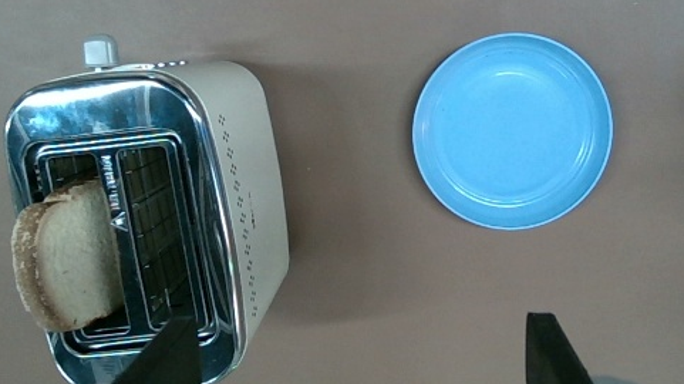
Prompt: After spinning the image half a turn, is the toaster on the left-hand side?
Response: No

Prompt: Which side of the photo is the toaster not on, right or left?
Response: Right

